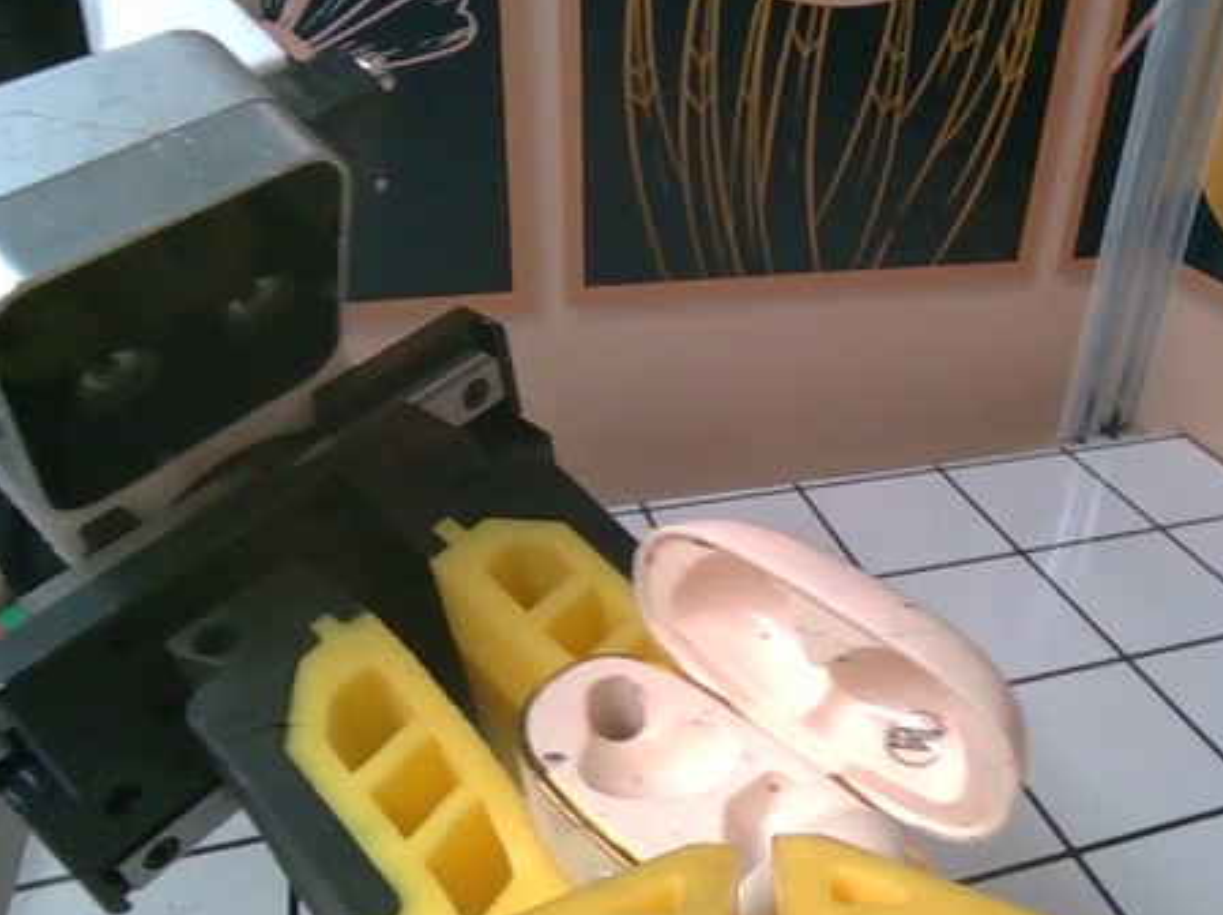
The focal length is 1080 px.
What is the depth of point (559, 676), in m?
0.130
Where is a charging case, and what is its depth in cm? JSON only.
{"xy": [823, 706], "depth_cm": 12.6}
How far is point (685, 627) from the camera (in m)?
0.135
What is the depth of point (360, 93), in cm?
13.0
